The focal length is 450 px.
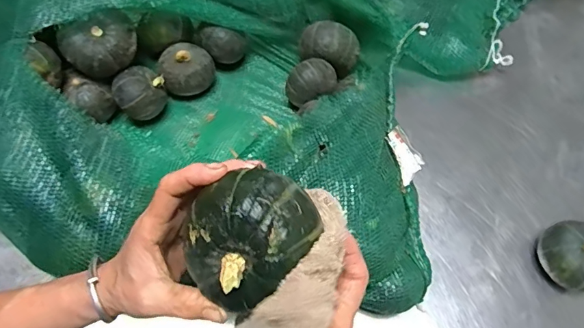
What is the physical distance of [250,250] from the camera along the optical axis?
0.27 metres

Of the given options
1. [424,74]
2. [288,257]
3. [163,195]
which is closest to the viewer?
[288,257]

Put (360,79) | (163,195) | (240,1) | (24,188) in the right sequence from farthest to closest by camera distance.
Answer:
1. (240,1)
2. (360,79)
3. (24,188)
4. (163,195)

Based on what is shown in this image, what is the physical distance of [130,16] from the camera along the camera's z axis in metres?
0.74

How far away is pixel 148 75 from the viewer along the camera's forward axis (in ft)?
2.16

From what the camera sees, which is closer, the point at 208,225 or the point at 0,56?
the point at 208,225

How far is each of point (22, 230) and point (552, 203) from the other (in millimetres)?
733

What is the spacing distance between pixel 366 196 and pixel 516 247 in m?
0.28

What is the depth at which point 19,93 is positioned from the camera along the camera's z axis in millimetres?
541

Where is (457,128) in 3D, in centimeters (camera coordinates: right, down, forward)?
(26.9, -5.9, 73.0)

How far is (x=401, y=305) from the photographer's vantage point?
1.759 ft

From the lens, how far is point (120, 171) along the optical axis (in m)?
0.54

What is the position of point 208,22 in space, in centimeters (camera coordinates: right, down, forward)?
(-12.9, -21.8, 69.1)

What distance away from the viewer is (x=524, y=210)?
682 millimetres

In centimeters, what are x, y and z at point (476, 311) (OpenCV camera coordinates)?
(24.8, 19.9, 60.3)

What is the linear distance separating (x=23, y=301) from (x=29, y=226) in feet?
0.67

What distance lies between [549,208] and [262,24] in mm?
530

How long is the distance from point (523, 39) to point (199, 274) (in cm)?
78.0

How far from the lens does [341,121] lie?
1.821 ft

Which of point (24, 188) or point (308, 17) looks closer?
point (24, 188)

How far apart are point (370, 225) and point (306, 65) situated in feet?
0.92

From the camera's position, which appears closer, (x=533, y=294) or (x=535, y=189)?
(x=533, y=294)

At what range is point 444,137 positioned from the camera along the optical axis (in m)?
0.72
